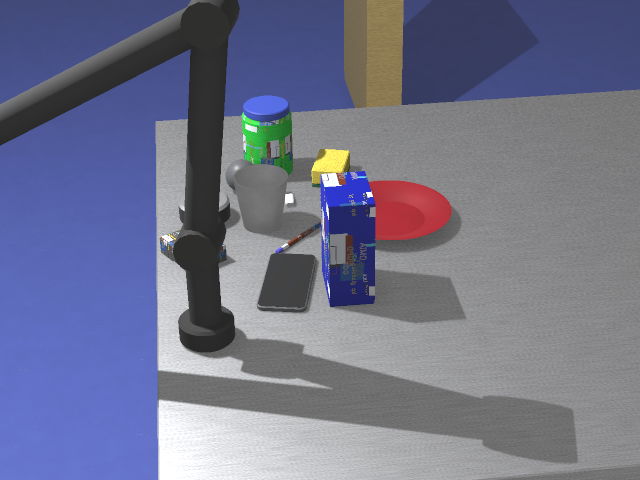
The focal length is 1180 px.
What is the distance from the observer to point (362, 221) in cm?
167.3

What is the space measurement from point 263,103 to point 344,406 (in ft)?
2.29

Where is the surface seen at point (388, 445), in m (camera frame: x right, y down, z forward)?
(0.086, 0.257, 1.474)

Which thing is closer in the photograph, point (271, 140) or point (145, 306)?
point (271, 140)

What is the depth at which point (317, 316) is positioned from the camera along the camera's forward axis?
1.72 metres

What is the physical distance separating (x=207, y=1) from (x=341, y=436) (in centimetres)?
56.3

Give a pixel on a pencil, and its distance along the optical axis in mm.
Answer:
[298, 238], 1902 mm

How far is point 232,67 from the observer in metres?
4.38

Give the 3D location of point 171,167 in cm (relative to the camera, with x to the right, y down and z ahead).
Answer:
(-27.0, -13.2, 213.9)

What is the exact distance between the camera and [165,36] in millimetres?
1425

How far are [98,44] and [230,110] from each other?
2.783 ft

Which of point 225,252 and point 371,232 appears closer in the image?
point 371,232

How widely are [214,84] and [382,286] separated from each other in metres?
0.48

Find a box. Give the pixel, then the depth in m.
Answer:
(348,238), 1.684 m

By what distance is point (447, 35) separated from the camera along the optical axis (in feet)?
15.20

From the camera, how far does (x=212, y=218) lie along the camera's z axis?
5.118ft

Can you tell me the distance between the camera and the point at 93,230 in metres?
3.36

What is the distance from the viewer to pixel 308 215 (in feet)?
6.49

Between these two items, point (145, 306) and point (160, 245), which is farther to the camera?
point (145, 306)
